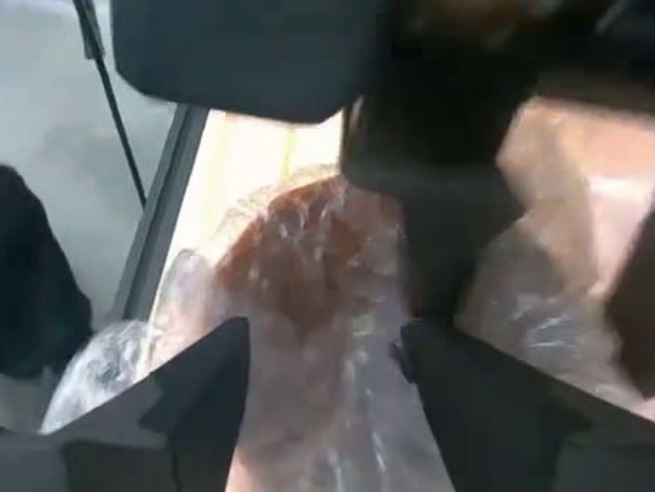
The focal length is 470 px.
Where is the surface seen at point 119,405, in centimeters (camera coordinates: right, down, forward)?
(-2.8, 2.2, 6.1)

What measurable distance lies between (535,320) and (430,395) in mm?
44

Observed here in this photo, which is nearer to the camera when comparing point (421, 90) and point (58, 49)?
point (421, 90)

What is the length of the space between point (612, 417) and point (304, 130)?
221mm

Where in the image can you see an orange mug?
[305,258]

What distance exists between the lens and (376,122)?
0.090 m

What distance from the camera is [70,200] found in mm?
1071

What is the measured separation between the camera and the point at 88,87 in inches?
48.46

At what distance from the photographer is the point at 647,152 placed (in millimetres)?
251

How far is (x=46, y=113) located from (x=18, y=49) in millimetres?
297

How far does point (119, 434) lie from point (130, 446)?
0.40 inches

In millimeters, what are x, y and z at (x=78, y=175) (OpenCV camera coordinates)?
(-615, -174, 1103)

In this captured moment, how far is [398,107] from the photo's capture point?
8.9cm

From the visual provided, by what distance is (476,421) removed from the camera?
0.080m

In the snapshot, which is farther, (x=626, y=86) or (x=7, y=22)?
(x=7, y=22)

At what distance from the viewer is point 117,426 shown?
0.182 feet

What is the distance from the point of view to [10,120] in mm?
1180

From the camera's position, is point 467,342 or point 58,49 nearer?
point 467,342
